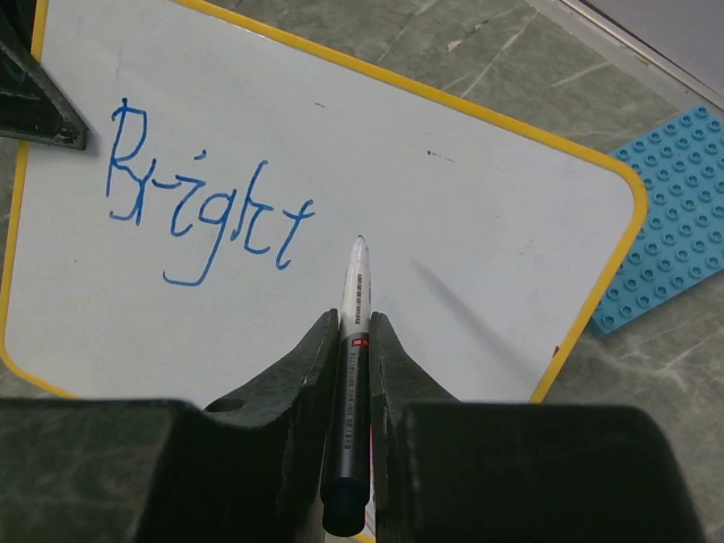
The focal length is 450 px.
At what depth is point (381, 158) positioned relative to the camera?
230mm

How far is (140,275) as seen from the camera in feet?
0.888

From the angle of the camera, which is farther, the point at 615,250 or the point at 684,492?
the point at 615,250

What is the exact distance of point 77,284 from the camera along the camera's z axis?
11.02 inches

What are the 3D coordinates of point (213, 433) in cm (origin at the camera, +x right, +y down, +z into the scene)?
(-1.5, 1.5, 4.2)

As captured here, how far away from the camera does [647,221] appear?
36.2 cm

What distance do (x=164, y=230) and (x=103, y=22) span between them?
0.118m

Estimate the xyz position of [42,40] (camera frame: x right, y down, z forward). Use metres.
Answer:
(-0.188, -0.131, 0.252)

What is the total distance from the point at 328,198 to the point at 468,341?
109 mm

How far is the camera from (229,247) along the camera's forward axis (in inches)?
10.10

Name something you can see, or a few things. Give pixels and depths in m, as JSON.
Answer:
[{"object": "white marker", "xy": [358, 284], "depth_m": 0.161}, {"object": "whiteboard", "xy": [487, 191], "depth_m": 0.225}, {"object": "blue studded plate", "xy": [666, 226], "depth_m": 0.357}]

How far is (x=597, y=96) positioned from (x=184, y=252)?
1.291 ft

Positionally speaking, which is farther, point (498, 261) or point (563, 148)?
point (498, 261)

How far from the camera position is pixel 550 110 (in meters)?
0.421

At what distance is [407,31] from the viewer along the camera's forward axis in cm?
46.6

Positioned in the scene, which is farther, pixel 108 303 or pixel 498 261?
pixel 108 303

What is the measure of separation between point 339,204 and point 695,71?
1.300 ft

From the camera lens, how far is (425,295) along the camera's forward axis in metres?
0.243
